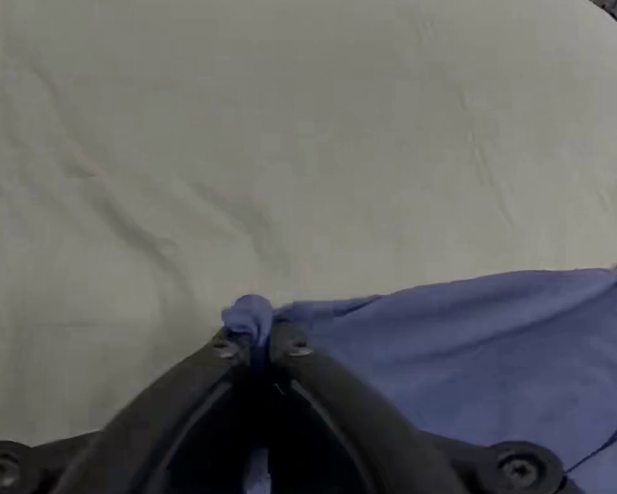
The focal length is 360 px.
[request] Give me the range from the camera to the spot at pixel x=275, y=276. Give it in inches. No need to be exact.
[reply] approximately 8 inches
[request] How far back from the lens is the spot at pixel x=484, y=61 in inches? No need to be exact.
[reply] approximately 14 inches
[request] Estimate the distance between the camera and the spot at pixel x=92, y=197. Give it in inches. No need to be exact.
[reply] approximately 7 inches
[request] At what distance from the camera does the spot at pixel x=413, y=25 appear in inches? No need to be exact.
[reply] approximately 13 inches
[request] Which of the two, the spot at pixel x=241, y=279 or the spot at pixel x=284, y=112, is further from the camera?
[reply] the spot at pixel x=284, y=112
